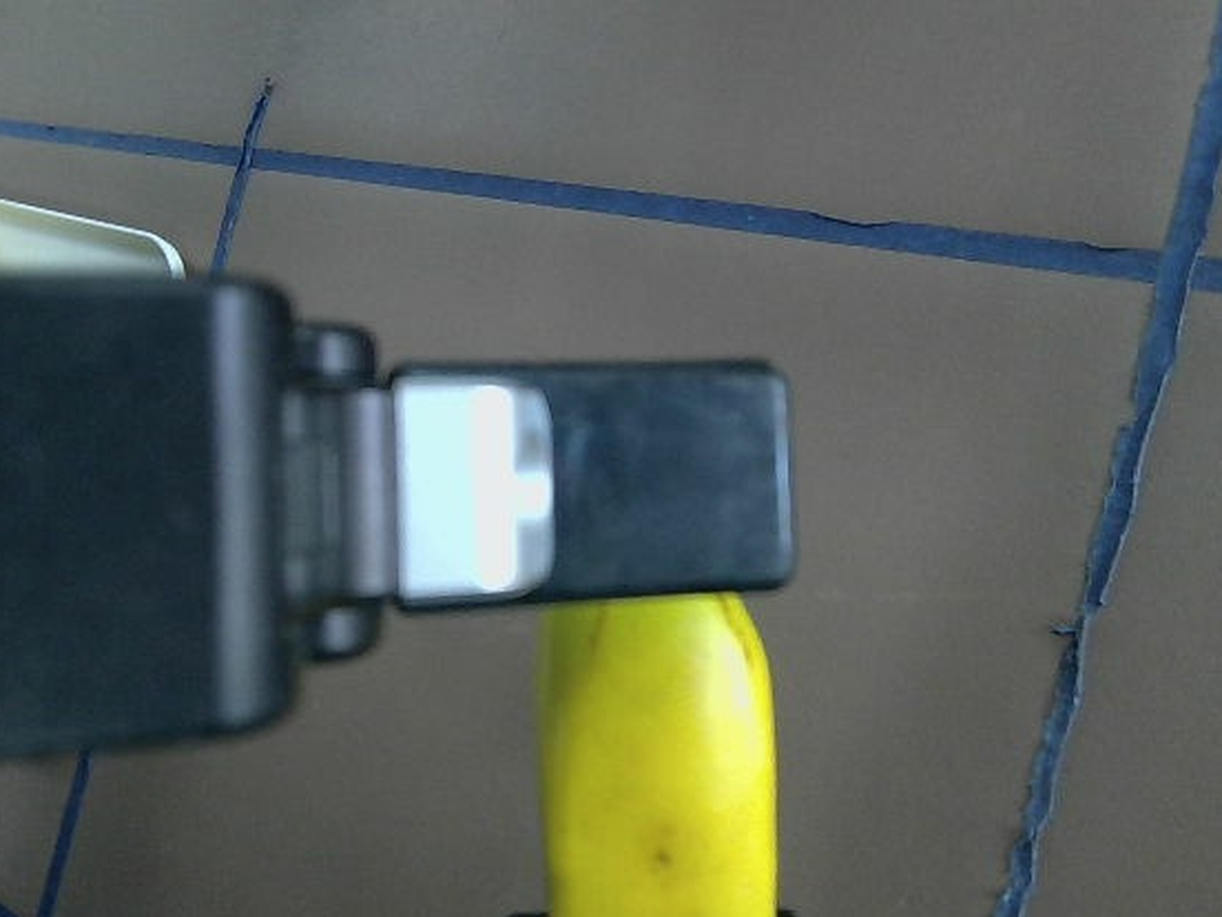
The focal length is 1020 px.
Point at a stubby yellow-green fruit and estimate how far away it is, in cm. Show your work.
Location: (654, 685)
Edge pixels: (542, 780), (774, 774)
Apparent size = sqrt((774 - 542)**2 + (780 - 774)**2) = 232 px
True size ~ 3.0 cm
Distance from the camera = focal length * true size / apparent size = 1020 * 3.0 / 232 = 13.2 cm
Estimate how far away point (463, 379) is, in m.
0.091
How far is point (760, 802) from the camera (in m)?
0.129
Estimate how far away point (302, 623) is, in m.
0.082
